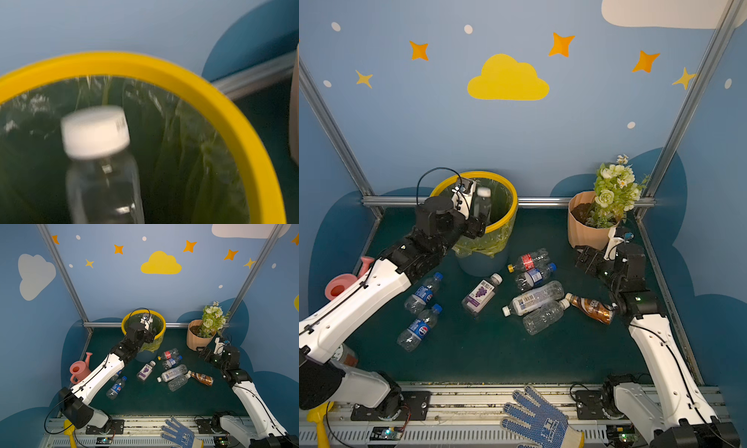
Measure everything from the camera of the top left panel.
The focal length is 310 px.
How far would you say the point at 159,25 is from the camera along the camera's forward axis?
0.467m

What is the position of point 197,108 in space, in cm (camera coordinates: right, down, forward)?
(3.6, -0.2, 24.8)

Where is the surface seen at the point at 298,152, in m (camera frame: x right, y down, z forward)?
(0.222, 0.056, 0.504)

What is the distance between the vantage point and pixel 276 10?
0.550m

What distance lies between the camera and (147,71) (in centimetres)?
27.3

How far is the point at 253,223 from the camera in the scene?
0.618 ft

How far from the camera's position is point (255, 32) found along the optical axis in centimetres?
56.0

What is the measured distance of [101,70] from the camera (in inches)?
11.07

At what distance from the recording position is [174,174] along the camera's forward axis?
29.9 centimetres

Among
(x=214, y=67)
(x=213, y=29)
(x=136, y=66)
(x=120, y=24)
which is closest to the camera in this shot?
(x=136, y=66)

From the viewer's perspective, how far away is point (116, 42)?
0.453 meters

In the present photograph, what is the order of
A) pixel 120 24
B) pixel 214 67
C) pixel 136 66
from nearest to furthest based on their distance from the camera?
1. pixel 136 66
2. pixel 120 24
3. pixel 214 67

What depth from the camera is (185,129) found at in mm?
267

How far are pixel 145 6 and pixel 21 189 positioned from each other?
0.910 ft

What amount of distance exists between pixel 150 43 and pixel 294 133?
25.2 centimetres

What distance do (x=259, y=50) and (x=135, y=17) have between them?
267mm

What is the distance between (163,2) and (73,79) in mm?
222

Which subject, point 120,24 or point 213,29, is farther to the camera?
point 213,29

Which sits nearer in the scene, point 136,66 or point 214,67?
point 136,66

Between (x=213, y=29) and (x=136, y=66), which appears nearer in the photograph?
(x=136, y=66)

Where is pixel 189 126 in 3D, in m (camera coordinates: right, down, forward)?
(0.031, 0.011, 0.262)

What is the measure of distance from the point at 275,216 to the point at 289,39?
0.499 meters

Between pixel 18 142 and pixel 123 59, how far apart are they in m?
0.122
